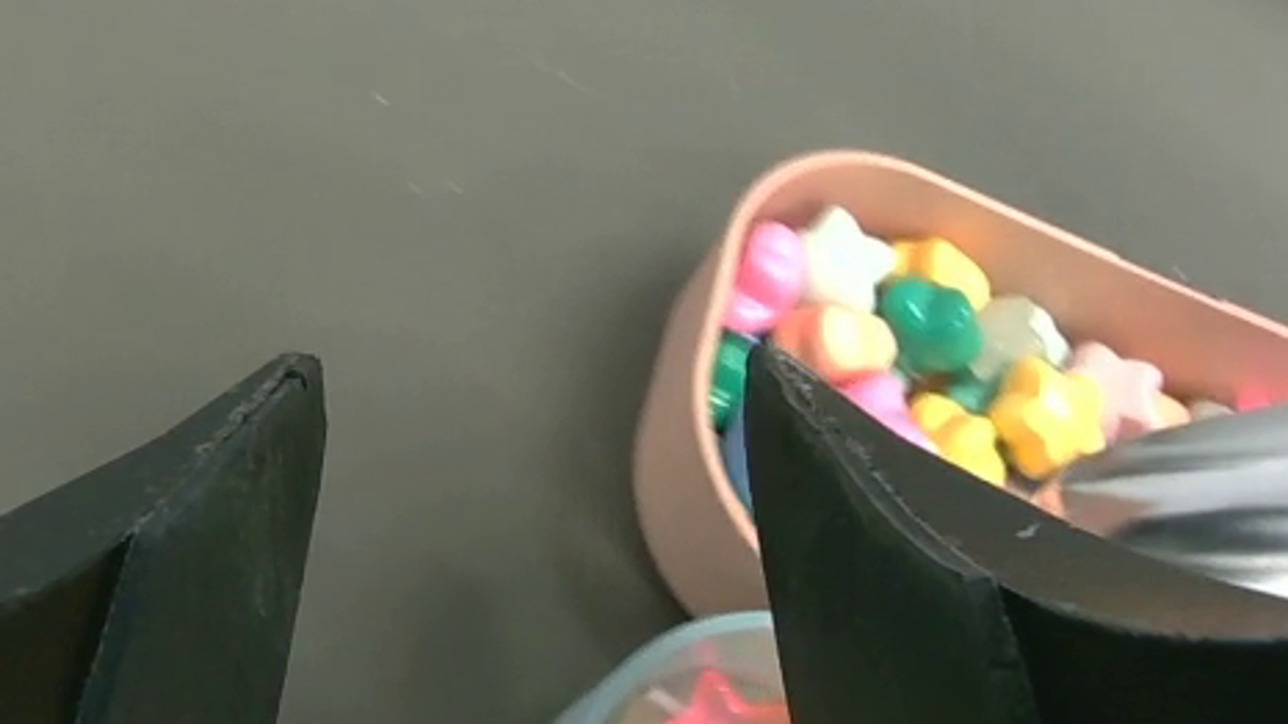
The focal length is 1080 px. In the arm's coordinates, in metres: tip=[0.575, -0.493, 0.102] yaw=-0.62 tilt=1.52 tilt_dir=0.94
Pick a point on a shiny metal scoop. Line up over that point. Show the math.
Shiny metal scoop: at (1272, 498)
Going straight down, the gripper lands at: (453, 550)
Error right in the image ≈ 0.129 m
Error up in the image ≈ -0.001 m
Image right, in the arm's axes = (cos(yaw), sin(yaw)) = (cos(-0.62), sin(-0.62)) = (0.814, -0.581)
Image up, in the arm's axes = (-sin(yaw), cos(yaw)) = (0.581, 0.814)
Move = error right · image right + error up · image up = 0.129 · (0.814, -0.581) + (-0.001) · (0.581, 0.814) = (0.104, -0.076) m
New position = tip + move = (0.575, -0.493) + (0.104, -0.076) = (0.679, -0.569) m
Length of the move = √(0.104² + (-0.076)²) = 0.129 m
Already lined up (within 0.02 m)? 0.129 ≥ 0.02, so no
